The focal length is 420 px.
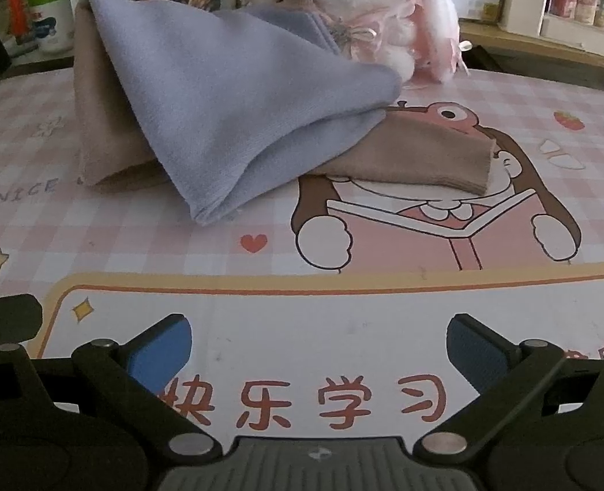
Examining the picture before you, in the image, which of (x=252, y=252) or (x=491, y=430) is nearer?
(x=491, y=430)

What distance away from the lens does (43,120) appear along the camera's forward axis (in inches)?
15.16

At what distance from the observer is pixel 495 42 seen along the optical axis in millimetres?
451

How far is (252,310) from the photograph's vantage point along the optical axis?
0.746ft

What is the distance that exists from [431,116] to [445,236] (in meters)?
0.157

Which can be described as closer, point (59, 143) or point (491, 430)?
point (491, 430)

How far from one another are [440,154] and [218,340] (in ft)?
0.690

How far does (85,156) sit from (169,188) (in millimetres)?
66

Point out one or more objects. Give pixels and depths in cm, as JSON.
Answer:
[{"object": "heaped lavender-and-tan garment", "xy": [238, 109], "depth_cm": 26.7}]

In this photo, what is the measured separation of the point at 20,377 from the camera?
67mm

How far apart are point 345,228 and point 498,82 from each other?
1.018ft

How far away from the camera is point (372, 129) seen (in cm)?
33.4

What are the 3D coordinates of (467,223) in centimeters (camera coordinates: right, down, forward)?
(11.0, -1.4, 27.2)

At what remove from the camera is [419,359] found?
8.04 inches

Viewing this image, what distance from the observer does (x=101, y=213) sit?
0.922ft

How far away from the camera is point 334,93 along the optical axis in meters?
0.297

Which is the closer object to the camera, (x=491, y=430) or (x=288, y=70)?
(x=491, y=430)

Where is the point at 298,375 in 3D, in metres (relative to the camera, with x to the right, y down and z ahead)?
(-0.002, 0.062, 0.200)
